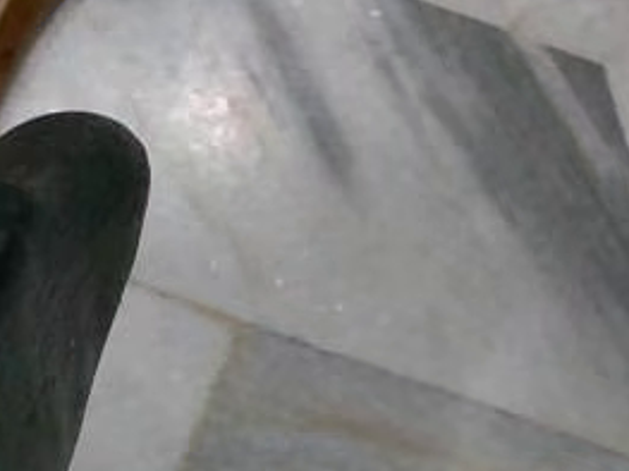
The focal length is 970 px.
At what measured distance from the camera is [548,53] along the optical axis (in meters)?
0.83

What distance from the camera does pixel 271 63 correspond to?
80.6cm

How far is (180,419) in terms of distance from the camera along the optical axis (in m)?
0.75

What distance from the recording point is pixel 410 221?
0.79 meters

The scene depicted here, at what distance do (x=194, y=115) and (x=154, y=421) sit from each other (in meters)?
0.24

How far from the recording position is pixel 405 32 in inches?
32.44

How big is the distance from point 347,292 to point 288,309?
0.160 feet

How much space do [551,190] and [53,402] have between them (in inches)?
30.04

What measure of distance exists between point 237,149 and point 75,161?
0.70 metres

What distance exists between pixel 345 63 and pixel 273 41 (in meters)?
0.06

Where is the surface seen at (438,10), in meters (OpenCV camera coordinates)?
(0.111, -0.198, 0.832)

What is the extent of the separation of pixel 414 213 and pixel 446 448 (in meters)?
0.18

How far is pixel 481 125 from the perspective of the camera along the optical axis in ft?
2.67

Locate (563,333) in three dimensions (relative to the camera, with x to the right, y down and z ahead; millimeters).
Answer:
(201, 77, 786)

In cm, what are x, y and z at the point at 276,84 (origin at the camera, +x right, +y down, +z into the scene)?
(-3.1, -12.7, 80.3)

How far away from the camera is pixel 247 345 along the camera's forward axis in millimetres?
760

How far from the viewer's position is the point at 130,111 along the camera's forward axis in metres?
0.79

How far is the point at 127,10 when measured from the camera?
80.2 cm
